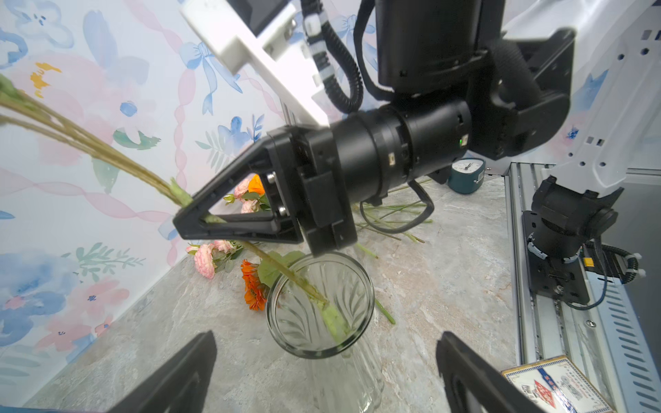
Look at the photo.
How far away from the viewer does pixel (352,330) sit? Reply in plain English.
Pixel (352,330) appears at a camera distance of 19.5 cm.

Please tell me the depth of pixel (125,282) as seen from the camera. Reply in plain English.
The estimated depth of pixel (125,282) from the camera is 52.9 cm.

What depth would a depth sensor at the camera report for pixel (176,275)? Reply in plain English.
Looking through the camera, pixel (176,275) is about 56.1 cm away.

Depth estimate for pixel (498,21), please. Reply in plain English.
Pixel (498,21) has a depth from the camera of 12.7 cm.

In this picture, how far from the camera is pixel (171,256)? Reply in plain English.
The camera's distance to pixel (171,256) comes out to 60.7 cm.

